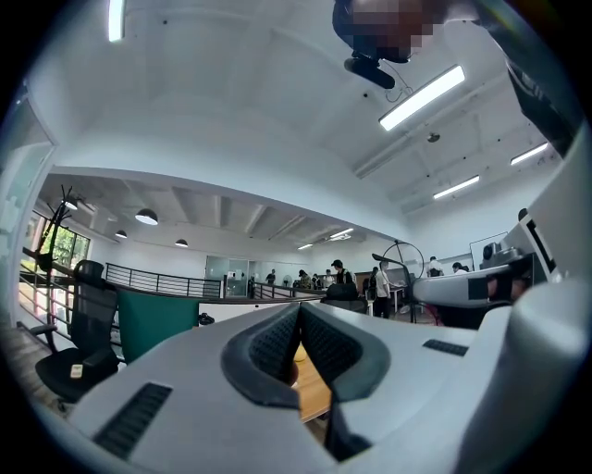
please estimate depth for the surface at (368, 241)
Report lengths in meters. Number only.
5.12
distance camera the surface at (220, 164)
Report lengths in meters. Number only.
1.40
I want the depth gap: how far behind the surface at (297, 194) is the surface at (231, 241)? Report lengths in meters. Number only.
3.77
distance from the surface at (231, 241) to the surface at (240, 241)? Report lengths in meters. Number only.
0.35
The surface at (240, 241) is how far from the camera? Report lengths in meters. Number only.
5.75
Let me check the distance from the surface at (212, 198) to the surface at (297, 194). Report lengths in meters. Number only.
3.40
